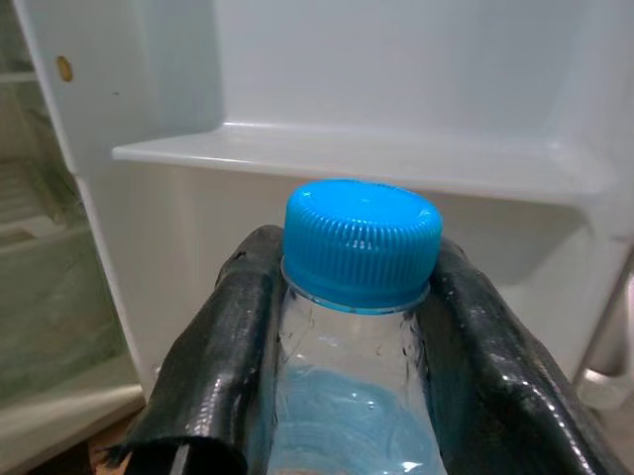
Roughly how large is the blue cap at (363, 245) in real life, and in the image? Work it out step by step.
Physical size ≈ 2.8 cm
Endpoints: (285, 236), (437, 255)
Apparent size = √((437 − 285)² + (255 − 236)²) = 153 px
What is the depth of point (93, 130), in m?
0.272
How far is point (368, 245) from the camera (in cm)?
6.4
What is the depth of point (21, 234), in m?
0.465
